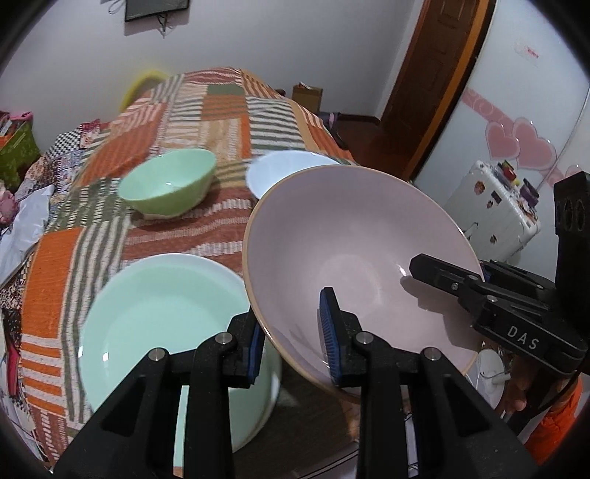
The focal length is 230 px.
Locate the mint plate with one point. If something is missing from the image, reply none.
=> x=155, y=317
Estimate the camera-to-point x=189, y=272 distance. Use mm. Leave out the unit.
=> 194
